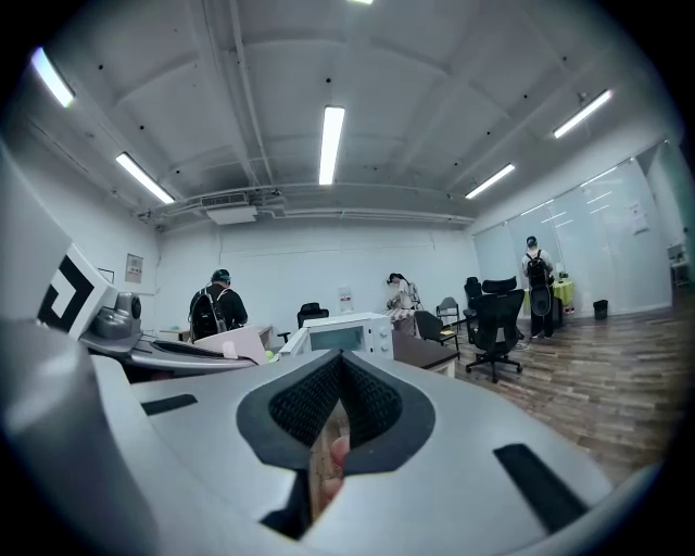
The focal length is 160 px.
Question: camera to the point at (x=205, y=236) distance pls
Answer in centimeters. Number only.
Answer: 294.8

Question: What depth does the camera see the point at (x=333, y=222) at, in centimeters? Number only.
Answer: 351.9

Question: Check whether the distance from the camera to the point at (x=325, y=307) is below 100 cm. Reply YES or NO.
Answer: NO

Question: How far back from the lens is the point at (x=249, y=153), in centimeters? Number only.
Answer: 211.5

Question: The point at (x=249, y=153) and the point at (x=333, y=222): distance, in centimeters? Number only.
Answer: 209.9

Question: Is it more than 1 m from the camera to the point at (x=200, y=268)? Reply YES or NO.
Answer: YES

